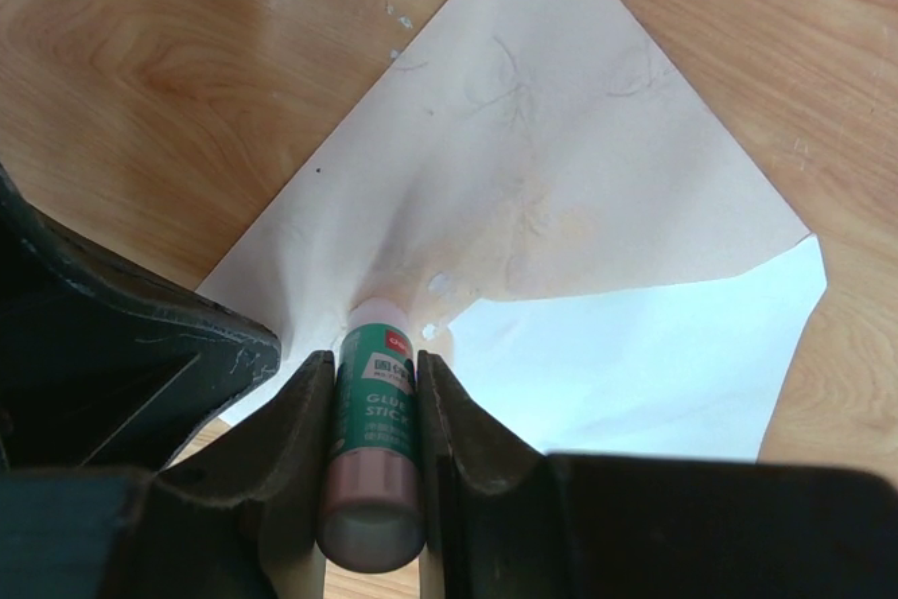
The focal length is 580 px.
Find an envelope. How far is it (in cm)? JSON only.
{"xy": [531, 195], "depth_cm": 15.3}
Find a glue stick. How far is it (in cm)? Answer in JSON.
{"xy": [372, 525], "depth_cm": 9.8}
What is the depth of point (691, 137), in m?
0.15
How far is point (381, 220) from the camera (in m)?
0.16
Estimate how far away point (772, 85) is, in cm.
14.1
